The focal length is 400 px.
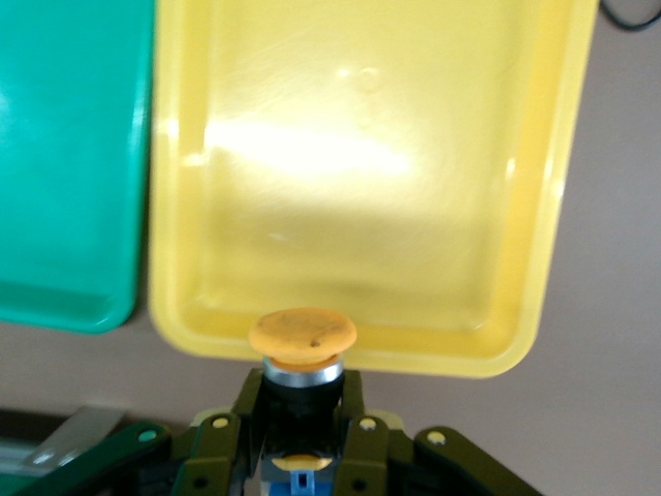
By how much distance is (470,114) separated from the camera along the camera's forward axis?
27.7 cm

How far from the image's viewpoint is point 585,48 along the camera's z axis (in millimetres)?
245

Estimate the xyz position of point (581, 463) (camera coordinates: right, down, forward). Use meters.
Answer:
(0.205, 0.176, 0.326)

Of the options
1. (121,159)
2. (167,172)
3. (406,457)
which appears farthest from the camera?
(121,159)

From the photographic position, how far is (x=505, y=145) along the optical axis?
0.281m

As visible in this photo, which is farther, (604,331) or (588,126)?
(604,331)

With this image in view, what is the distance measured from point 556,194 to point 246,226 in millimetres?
211

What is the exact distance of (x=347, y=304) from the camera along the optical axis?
0.976ft

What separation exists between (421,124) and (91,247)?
252 mm

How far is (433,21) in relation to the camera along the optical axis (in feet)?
0.873

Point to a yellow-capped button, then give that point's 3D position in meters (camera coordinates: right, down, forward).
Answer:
(303,346), at (-0.010, 0.033, 0.135)

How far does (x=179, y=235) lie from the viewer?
268 mm

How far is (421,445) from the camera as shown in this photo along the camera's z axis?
106mm

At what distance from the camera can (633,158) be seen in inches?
11.25

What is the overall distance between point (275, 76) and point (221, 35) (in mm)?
44

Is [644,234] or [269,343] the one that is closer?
[269,343]

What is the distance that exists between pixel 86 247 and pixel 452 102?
0.919ft

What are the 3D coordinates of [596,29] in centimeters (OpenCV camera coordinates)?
(18.0, -15.1, 27.1)
